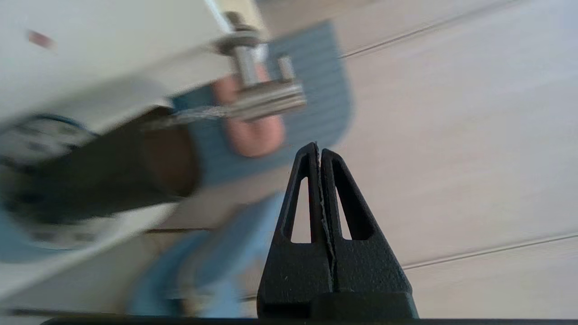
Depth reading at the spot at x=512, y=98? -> 107.6 cm
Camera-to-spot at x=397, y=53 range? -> 112.1 cm
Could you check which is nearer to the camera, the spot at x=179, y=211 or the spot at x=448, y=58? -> the spot at x=448, y=58
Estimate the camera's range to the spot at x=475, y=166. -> 113.5 cm
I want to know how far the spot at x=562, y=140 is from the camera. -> 107.0 cm
